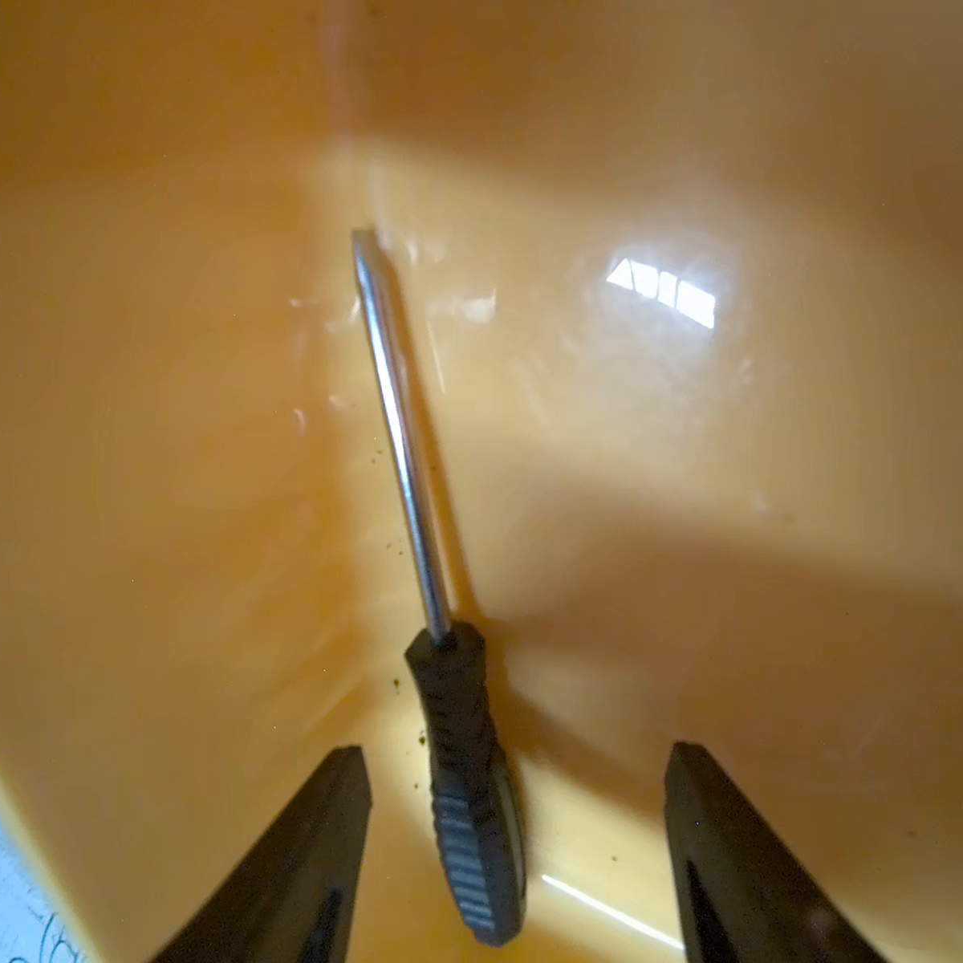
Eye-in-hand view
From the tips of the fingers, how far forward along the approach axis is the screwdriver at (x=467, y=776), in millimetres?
about 10mm

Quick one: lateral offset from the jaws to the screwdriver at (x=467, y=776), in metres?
0.010m to the left

